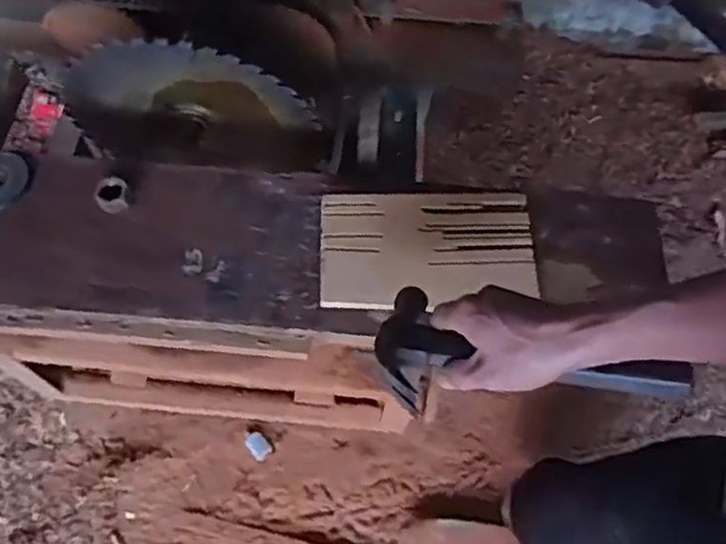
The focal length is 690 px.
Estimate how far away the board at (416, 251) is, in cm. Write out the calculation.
Opposite edges: (319, 251), (533, 247)
Actual size ≈ 22.3 cm
Apparent size = √((533 - 319)² + (251 - 247)²) = 214 px
Depth = focal length · actual size / apparent size = 690 · 22.3 / 214 = 71.9 cm
